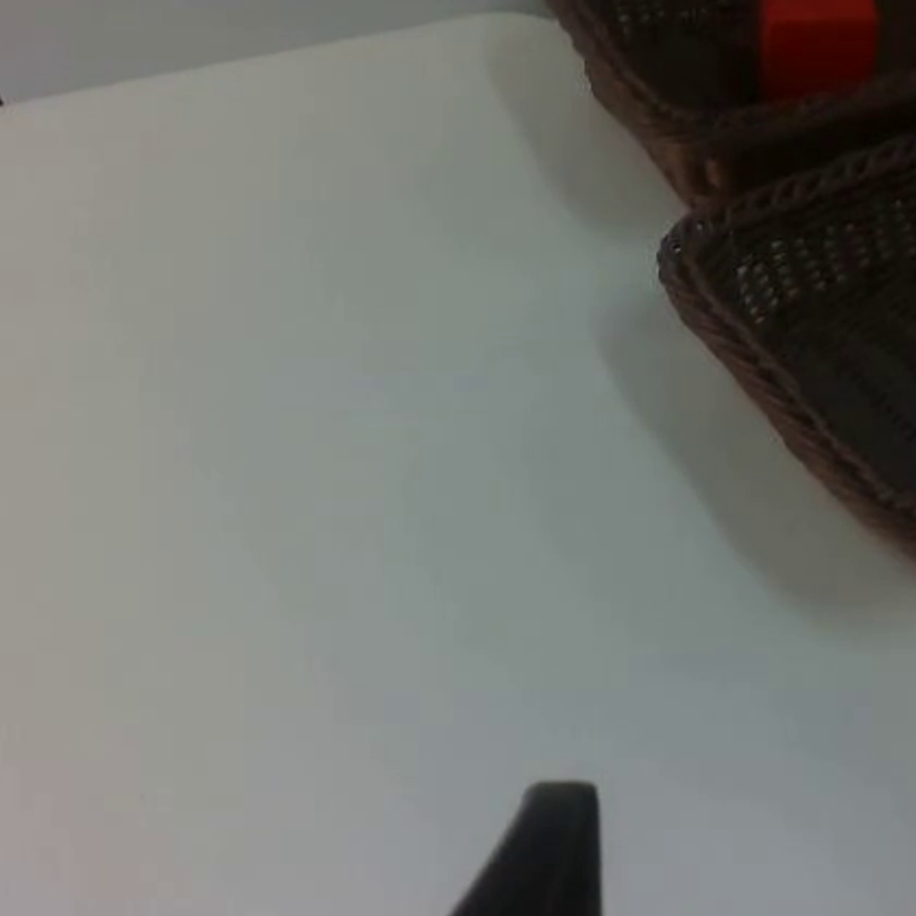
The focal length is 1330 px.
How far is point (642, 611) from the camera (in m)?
0.485
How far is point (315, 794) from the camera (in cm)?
44.0
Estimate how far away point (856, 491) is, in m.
0.435
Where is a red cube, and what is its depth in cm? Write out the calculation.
Position in the image: (818, 22)
Edge pixels: (761, 31), (877, 26)
Apparent size = sqrt((877 - 761)^2 + (31 - 26)^2) = 116 px
Real size: about 5.2 cm
Distance = focal length * real size / apparent size = 1330 * 5.2 / 116 = 59.6 cm
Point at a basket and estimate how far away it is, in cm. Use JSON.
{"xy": [901, 295], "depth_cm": 57.1}
